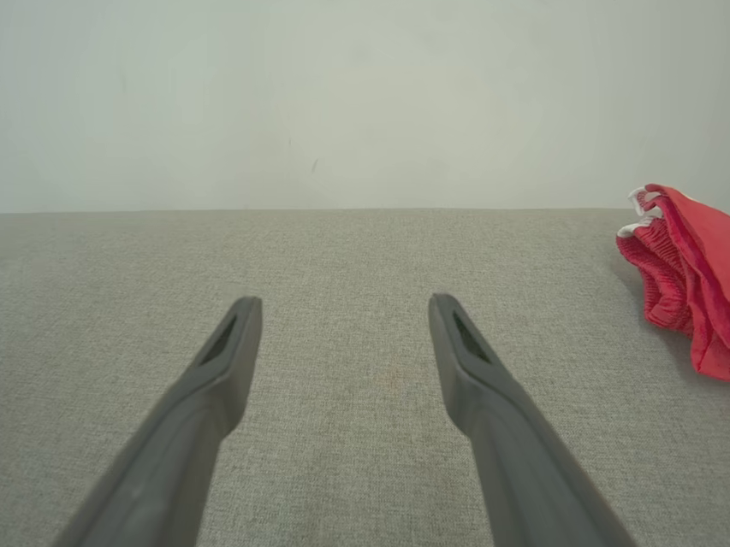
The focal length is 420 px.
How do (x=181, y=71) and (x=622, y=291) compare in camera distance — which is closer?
(x=622, y=291)

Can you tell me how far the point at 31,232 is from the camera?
437 mm

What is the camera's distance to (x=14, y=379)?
0.242m

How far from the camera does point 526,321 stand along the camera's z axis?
0.879ft

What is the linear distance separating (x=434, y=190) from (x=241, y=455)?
1.656 ft

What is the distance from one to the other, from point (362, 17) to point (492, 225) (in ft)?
1.065

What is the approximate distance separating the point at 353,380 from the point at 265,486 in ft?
0.237

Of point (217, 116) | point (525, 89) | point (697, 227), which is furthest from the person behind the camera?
point (217, 116)

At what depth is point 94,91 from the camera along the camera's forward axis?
603 millimetres

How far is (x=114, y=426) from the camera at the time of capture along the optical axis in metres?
0.214

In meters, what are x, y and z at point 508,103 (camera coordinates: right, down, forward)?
(0.191, -0.225, 0.560)

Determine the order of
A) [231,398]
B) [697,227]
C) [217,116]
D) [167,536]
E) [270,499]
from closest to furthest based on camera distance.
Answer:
[167,536]
[231,398]
[270,499]
[697,227]
[217,116]

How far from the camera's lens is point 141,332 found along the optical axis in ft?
0.894

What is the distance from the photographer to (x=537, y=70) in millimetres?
538

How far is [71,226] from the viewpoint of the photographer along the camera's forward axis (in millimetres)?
447

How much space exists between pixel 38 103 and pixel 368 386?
709mm

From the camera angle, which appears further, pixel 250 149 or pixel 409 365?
pixel 250 149

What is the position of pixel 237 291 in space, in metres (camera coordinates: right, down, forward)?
(-0.095, 0.014, 0.307)

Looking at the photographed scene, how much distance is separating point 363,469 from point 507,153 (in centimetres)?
51.7

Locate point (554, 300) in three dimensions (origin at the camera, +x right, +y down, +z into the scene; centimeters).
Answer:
(13.2, 1.9, 28.8)

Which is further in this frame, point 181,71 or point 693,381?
point 181,71

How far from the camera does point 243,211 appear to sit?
1.524 ft

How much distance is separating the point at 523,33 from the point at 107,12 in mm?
544
